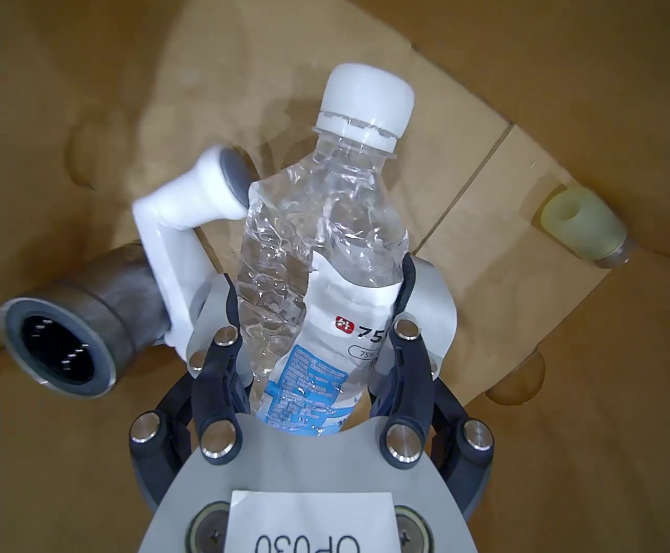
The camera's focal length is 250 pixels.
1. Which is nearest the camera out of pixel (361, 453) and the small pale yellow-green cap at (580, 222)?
pixel (361, 453)
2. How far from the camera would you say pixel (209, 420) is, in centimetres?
6.2
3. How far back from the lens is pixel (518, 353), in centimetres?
16.3
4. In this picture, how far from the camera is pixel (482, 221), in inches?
5.1
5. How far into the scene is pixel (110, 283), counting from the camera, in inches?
4.0
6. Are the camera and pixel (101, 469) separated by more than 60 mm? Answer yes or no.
yes
